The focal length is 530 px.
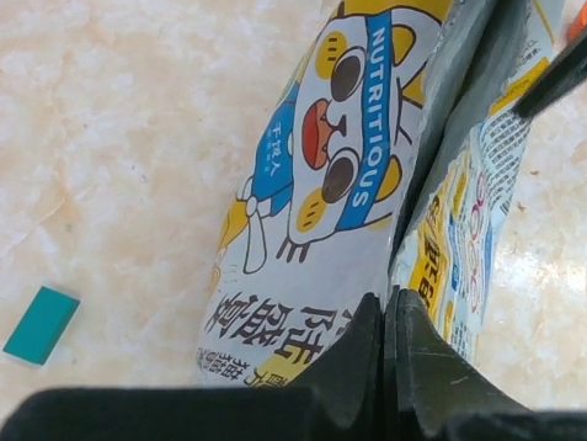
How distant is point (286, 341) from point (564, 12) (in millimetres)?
467

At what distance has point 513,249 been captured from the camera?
1.368ft

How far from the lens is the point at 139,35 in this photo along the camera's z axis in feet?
1.636

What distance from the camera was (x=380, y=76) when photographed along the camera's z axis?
22.0 centimetres

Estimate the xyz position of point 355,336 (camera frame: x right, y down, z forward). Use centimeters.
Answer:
(1.3, 2.4, 11.1)

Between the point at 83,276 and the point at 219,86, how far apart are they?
189 mm

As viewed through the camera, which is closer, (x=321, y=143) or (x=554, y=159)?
(x=321, y=143)

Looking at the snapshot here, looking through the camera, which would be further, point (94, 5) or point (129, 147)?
point (94, 5)

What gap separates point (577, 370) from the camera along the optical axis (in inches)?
15.05

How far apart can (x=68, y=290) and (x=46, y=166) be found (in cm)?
10.3

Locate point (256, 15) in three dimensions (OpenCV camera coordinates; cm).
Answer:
(-3.1, -18.6, 50.1)

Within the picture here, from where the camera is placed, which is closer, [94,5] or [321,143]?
[321,143]

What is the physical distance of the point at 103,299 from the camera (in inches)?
16.68

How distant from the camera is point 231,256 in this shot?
283 mm

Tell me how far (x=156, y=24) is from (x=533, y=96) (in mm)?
409

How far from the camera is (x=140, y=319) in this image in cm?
41.7

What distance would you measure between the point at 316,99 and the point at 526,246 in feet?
0.837

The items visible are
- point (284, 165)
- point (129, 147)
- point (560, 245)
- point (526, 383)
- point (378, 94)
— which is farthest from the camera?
point (129, 147)

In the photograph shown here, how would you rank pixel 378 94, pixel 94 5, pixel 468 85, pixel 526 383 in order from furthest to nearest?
pixel 94 5
pixel 526 383
pixel 378 94
pixel 468 85

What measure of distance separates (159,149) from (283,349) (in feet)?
0.983

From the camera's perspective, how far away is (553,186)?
17.02 inches

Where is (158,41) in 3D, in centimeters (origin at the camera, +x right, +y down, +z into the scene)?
(-11.5, -15.6, 49.6)

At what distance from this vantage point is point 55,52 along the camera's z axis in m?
0.496
